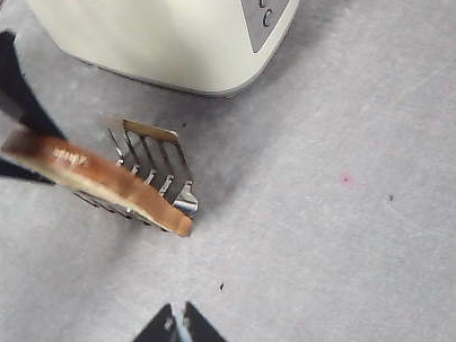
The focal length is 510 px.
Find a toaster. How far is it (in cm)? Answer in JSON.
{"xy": [187, 19], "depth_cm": 38.2}
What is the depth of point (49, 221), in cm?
48.1
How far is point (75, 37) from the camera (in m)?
0.489
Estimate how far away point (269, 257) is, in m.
0.403
